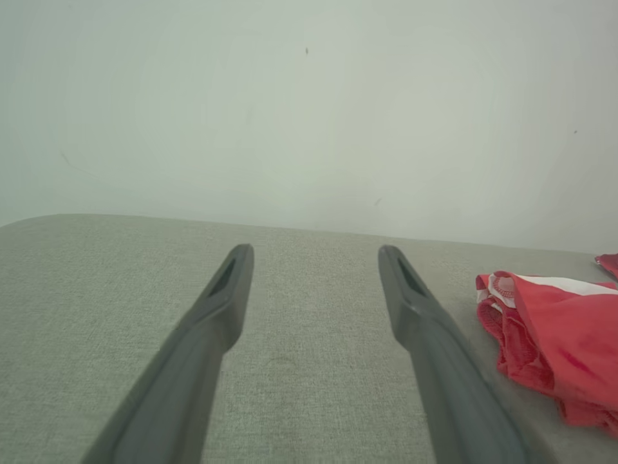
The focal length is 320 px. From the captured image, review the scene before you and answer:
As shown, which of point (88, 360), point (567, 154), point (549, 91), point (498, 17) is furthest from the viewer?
point (567, 154)

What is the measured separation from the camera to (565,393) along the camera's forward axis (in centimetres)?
20.3

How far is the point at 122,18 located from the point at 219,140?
0.741 feet

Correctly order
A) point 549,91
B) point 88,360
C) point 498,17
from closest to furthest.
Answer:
point 88,360, point 498,17, point 549,91

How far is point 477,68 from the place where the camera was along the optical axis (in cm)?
54.7

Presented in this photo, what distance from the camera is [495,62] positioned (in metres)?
0.545

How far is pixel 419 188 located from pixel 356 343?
44.9 cm

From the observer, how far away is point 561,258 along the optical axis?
505mm

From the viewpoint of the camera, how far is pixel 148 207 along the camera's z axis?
57.8cm

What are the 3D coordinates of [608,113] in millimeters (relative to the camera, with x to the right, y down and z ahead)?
(606, -239, 614)

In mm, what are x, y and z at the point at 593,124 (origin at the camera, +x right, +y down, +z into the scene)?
(578, -218, 620)

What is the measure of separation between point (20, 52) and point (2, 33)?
35mm

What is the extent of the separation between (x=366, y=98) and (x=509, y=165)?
0.334m

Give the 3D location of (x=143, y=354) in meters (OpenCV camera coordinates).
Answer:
(-0.121, 0.089, 0.226)

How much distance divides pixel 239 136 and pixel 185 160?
0.347 feet

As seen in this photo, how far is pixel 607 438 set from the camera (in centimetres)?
22.1

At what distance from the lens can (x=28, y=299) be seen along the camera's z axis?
0.260 metres

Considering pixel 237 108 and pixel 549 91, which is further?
pixel 549 91

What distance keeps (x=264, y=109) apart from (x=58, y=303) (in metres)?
0.406

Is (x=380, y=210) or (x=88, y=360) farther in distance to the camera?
(x=380, y=210)

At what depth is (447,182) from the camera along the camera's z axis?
633 mm

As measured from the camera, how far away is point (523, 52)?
21.47 inches
